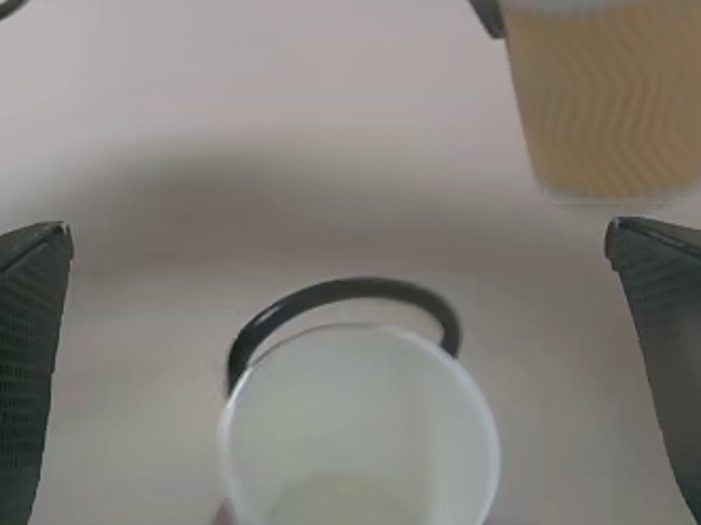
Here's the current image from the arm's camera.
Which is further into the scene, the surface at (x=674, y=154) or the surface at (x=699, y=481)?
=> surface at (x=674, y=154)
How far would I have to move to get from the surface at (x=347, y=475) to the surface at (x=674, y=154) in a straight line? [inches] Roughly is fine. Leave out the unit.
=> 6
In this picture, how far from the camera is the surface at (x=268, y=356)? [inches] Roughly is fine. Leave out the unit.
=> 10
As seen in the photo, which lies farther from the camera: the surface at (x=338, y=513) or the surface at (x=45, y=188)?
=> surface at (x=45, y=188)
Would you say the surface at (x=374, y=364) is behind the surface at (x=347, y=475), depth-wise, from the camera's view? Yes or no?
=> No.
How far is it from the surface at (x=699, y=481) over to the surface at (x=45, y=188)? [inches] Roughly is fine. Leave out the unit.
=> 14
How far from the surface at (x=338, y=513) is the surface at (x=268, y=356)? [inches] Roughly is fine. Leave out the unit.
=> 3
